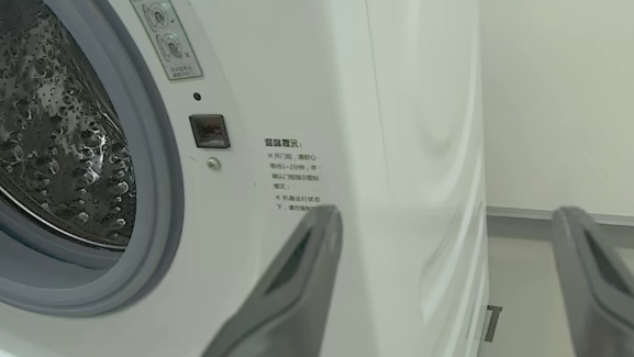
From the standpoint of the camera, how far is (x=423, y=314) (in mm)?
453

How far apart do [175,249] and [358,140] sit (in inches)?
6.92

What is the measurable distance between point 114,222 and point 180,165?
0.209 m

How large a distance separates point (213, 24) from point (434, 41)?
0.739 ft

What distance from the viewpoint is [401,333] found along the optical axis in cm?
39.3

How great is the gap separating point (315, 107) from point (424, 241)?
203mm

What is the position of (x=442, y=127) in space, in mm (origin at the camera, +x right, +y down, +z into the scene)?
(116, -50, 497)

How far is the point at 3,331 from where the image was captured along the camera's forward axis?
1.771 ft

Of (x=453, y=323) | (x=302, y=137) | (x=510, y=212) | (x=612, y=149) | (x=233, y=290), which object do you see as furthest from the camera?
(x=510, y=212)

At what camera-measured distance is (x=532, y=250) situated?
0.994 meters

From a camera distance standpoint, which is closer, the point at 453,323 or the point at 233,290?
the point at 233,290

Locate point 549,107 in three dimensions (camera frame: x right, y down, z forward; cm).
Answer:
(38.1, -12.4, 84.8)

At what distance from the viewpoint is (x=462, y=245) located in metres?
0.617

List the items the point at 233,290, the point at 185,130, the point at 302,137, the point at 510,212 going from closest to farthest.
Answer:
the point at 302,137, the point at 185,130, the point at 233,290, the point at 510,212

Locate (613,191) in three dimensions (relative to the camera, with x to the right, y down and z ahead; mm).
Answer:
(511, 17, 863)

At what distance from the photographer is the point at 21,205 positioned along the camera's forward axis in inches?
23.38

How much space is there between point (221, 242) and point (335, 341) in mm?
104

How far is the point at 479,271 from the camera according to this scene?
790 mm

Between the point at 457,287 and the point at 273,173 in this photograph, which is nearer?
the point at 273,173

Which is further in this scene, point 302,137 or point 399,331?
point 399,331

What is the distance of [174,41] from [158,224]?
0.132 m

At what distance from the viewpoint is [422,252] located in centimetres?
44.8

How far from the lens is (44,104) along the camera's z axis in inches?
23.24
